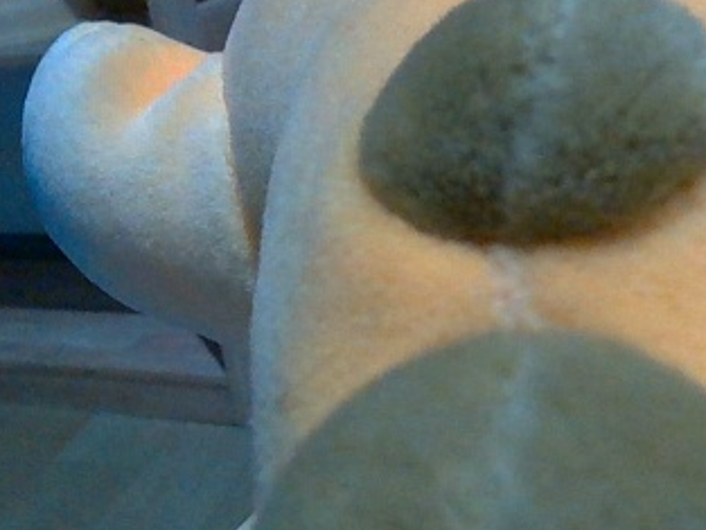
depth of the plush at pixel (641, 111) - 72 mm
the plush at pixel (641, 111) distance from the surface at (459, 418) - 29 mm
camera depth of the surface at (452, 429) - 71 mm
viewer distance to the surface at (459, 418) - 72 mm
the surface at (556, 80) depth value - 72 mm
camera range to the surface at (691, 461) - 67 mm
